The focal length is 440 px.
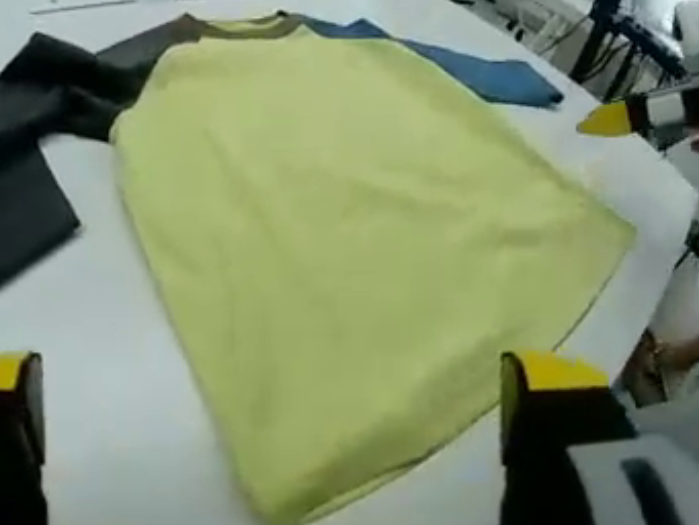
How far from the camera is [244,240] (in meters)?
0.22

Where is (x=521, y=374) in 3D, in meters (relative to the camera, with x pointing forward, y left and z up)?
(0.106, -0.046, -0.031)

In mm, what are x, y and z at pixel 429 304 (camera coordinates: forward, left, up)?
(231, -43, -23)

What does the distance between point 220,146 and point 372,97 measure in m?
0.15

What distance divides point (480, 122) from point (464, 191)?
0.12m

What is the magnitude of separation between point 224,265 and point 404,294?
9.5 cm

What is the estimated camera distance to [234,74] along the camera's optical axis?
31.3 cm

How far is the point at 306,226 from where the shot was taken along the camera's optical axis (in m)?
0.24

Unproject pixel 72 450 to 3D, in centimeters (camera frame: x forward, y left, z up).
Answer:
(13.3, 10.1, -8.0)

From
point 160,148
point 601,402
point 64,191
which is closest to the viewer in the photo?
point 601,402

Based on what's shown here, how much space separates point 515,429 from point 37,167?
0.869 ft

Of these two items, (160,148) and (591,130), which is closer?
(160,148)

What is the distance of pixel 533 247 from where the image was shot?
11.35 inches

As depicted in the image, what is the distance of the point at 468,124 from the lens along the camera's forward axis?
1.225 feet

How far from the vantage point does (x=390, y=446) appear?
0.17 m

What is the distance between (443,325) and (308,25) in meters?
0.37

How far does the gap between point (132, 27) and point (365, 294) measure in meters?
0.35

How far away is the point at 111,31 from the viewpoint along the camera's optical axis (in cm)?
32.9

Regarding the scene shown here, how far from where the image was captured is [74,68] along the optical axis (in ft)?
0.79

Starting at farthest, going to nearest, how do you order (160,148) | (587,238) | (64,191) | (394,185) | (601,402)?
(587,238), (394,185), (160,148), (64,191), (601,402)

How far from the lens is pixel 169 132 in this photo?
252 mm

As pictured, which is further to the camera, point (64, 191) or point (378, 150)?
point (378, 150)

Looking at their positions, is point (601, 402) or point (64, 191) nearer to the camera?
point (601, 402)
